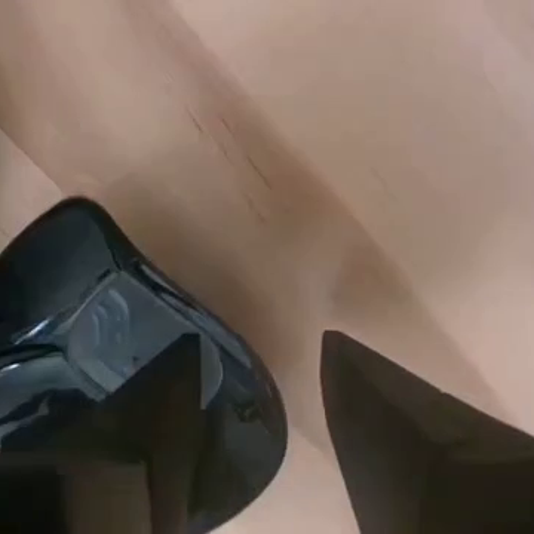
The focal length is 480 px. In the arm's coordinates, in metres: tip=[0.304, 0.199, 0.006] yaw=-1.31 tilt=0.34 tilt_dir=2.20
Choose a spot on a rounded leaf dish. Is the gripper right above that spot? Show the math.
Rounded leaf dish: at (119, 364)
Where the gripper would land: (267, 352)
Gap right in the image ≈ -0.029 m
Gap up in the image ≈ -0.001 m
Image right, in the arm's axes = (cos(yaw), sin(yaw)) = (cos(-1.31), sin(-1.31)) = (0.258, -0.966)
Image up, in the arm's axes = (-sin(yaw), cos(yaw)) = (0.966, 0.258)
Move = gap right × image right + gap up × image up = -0.029 × (0.258, -0.966) + (-0.001) × (0.966, 0.258) = (-0.008, 0.028) m
Goal = tip + move = (0.304, 0.199) + (-0.008, 0.028) = (0.296, 0.227) m
Length of the move = √((-0.008)² + 0.028²) = 0.029 m
Lined up (within 0.02 m)? 0.029 ≥ 0.02, so no
